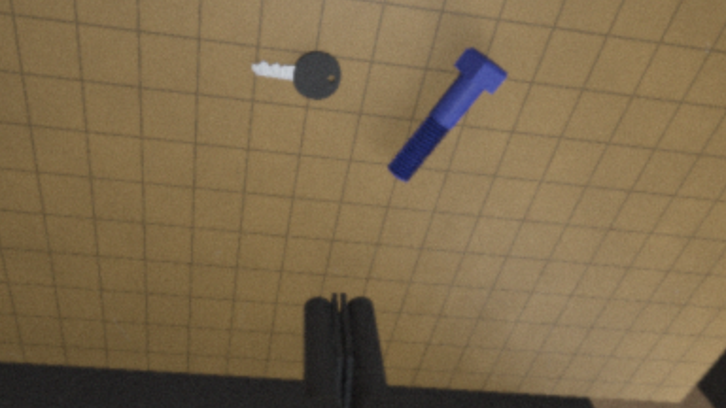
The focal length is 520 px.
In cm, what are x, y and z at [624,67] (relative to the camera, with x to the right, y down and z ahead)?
(14.2, -7.6, 30.4)

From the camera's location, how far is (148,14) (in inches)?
9.85

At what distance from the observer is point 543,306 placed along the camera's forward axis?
15.97 inches

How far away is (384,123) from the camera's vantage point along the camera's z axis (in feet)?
0.99

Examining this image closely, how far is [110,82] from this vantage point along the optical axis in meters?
0.27

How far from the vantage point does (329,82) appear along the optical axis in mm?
281

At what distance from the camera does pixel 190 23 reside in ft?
0.84

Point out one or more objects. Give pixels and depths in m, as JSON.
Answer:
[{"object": "key", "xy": [307, 74], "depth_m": 0.276}, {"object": "bolt", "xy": [449, 110], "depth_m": 0.282}]

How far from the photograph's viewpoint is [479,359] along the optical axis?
0.43m

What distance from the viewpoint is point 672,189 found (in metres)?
0.36

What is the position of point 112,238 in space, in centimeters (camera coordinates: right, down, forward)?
(-16.2, 2.3, 32.2)
